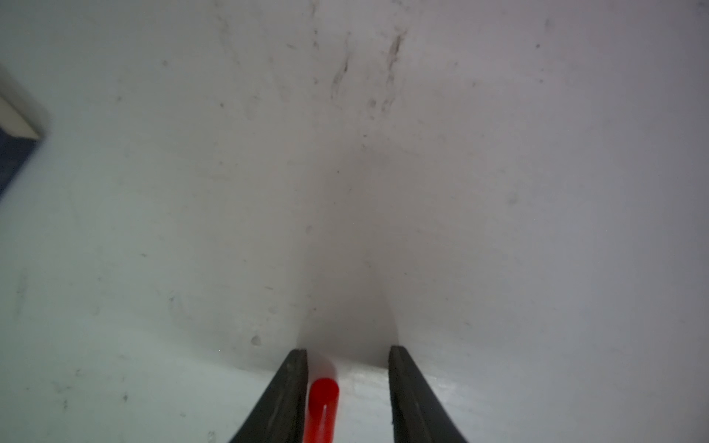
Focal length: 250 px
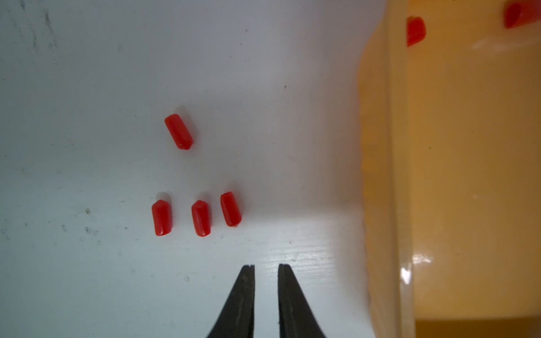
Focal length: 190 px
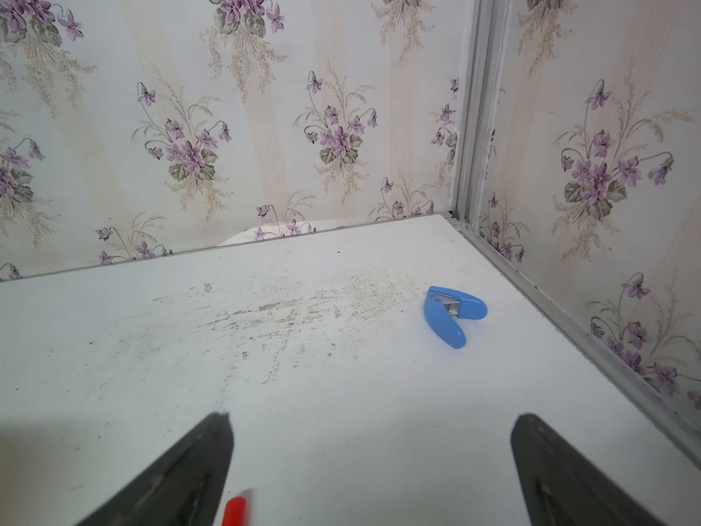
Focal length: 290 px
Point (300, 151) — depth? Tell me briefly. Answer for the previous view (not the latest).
Roughly 13.4 centimetres from the viewpoint.

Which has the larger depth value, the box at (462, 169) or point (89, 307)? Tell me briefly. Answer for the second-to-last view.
Probably point (89, 307).

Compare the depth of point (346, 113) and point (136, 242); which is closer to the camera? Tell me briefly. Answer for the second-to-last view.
Closer: point (346, 113)

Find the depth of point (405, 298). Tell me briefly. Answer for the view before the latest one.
Somewhere near 7.4 centimetres.

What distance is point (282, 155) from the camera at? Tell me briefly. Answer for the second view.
The camera is 13.5 centimetres from point (282, 155).

